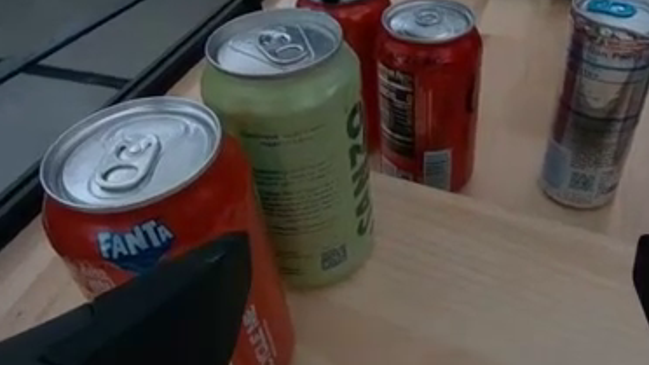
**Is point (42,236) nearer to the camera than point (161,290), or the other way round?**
Point (161,290).

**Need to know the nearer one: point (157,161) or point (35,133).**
Point (157,161).

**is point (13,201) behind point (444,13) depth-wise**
Yes.

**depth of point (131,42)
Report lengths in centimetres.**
241 cm.

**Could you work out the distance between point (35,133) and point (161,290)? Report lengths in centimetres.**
214 cm.

